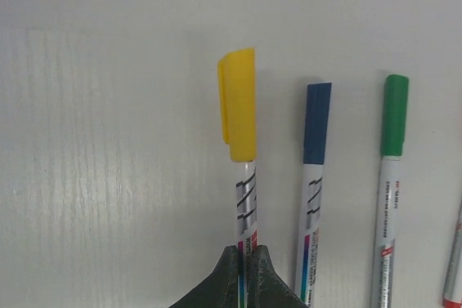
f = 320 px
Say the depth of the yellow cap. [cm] 10.7
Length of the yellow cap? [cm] 4.0
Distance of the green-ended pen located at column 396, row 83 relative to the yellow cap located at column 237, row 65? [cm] 9.7
